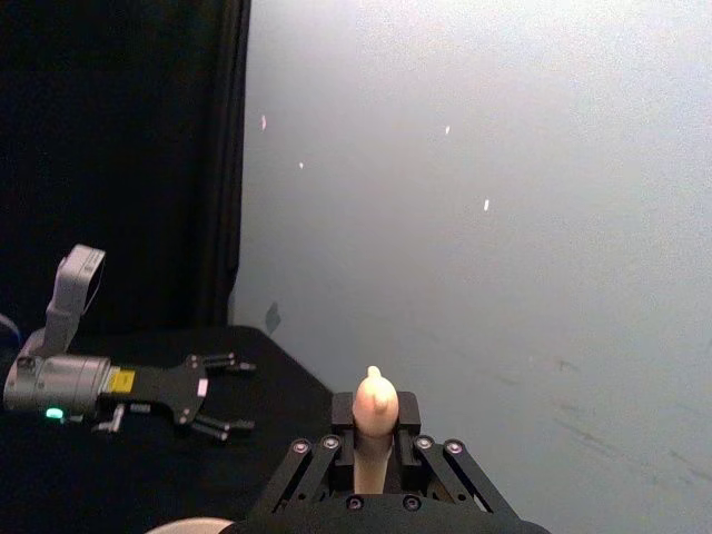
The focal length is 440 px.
the surface at <38, 256> range from camera: 85.5cm
the surface at <257, 280> depth: 98.5cm
more remote of the surface at <126, 299> and the surface at <592, 150>: The surface at <126, 299>
the surface at <145, 104> depth value: 90.6cm
distance from the surface at <592, 150> to the surface at <377, 158>: 31.3cm
distant one of the surface at <167, 147>, the surface at <377, 158>: The surface at <167, 147>
